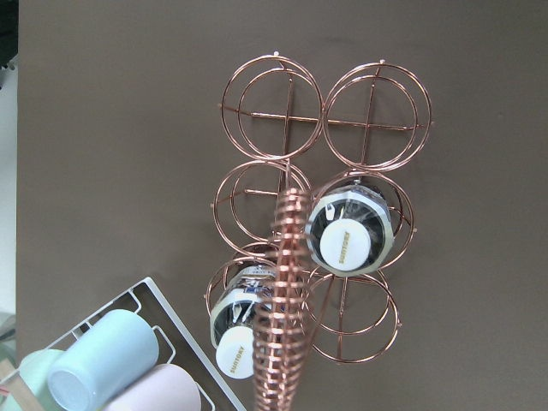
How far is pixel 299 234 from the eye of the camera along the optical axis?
0.913 feet

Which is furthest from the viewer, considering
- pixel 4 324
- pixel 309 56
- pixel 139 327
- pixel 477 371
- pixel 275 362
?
pixel 4 324

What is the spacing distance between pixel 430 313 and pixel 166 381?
11.57 inches

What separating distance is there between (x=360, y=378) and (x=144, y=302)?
0.920 feet

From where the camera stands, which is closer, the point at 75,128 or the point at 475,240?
the point at 475,240

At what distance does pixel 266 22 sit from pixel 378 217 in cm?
26.6

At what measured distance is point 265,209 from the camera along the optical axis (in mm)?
461

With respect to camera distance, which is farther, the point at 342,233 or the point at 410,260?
the point at 410,260

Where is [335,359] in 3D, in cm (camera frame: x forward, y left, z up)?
(47.5, -7.3, -18.1)

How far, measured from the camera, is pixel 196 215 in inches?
18.71

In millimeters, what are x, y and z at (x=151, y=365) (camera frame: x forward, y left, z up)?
(401, 124, -159)

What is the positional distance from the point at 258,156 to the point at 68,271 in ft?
0.965

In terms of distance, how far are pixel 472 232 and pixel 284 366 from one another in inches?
10.75

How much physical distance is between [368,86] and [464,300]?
25.8 centimetres

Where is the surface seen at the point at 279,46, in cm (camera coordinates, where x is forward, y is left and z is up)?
(42.8, -0.6, 17.3)

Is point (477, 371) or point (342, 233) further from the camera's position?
point (477, 371)

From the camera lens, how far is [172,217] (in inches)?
18.92

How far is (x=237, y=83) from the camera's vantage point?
44.2 centimetres

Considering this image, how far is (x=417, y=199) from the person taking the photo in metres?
0.433

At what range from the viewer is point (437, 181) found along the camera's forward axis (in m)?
0.426

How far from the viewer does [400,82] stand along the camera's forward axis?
416 millimetres

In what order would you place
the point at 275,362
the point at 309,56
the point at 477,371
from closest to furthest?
the point at 275,362
the point at 309,56
the point at 477,371

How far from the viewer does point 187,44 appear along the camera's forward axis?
1.451 feet
